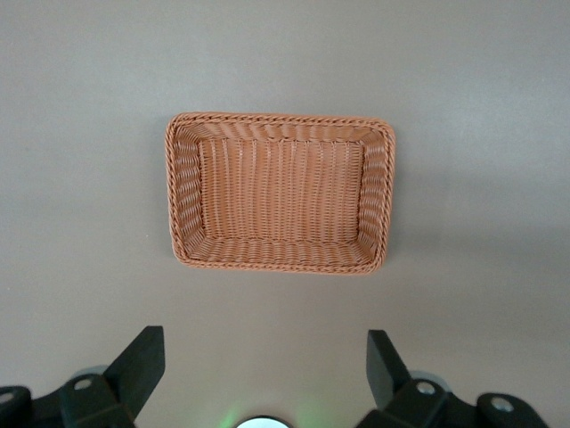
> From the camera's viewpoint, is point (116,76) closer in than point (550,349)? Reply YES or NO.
YES
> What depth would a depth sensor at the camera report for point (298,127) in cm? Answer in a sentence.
Point (298,127) sits about 52.3 cm away.
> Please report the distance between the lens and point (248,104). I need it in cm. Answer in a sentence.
Its depth is about 56.2 cm.
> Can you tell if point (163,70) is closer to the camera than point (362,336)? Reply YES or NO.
YES
